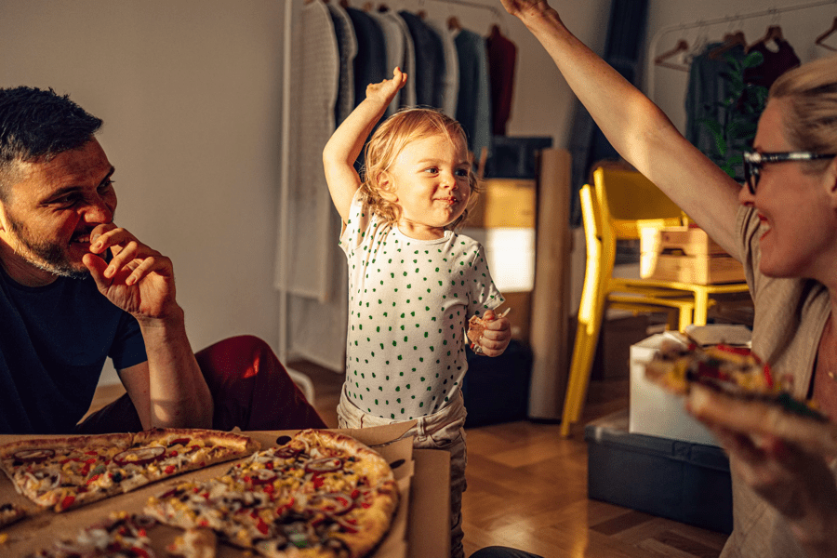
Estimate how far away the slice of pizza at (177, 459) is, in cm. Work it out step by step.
Endpoints: (113, 458), (259, 445)
Physical size ~ 20.6 cm
Size in pixels = sqrt((259 - 113)**2 + (458 - 445)**2) = 147 px
Focal length ~ 680 px
Distance = focal length * physical size / size in pixels = 680 * 20.6 / 147 = 95.3 cm
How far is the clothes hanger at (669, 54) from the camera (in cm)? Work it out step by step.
Endpoints: (654, 64), (687, 42)
Physical size ~ 22.3 cm
Size in pixels = sqrt((687 - 654)**2 + (64 - 42)**2) = 40 px
Distance = focal length * physical size / size in pixels = 680 * 22.3 / 40 = 379.1 cm
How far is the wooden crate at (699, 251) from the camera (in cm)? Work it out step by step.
Endpoints: (640, 257), (741, 264)
Physical size ~ 33.9 cm
Size in pixels = sqrt((741 - 640)**2 + (264 - 257)**2) = 101 px
Distance = focal length * physical size / size in pixels = 680 * 33.9 / 101 = 228.2 cm
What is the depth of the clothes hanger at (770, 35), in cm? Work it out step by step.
Endpoints: (746, 50), (783, 39)
Physical size ~ 19.8 cm
Size in pixels = sqrt((783 - 746)**2 + (50 - 39)**2) = 39 px
Distance = focal length * physical size / size in pixels = 680 * 19.8 / 39 = 345.2 cm
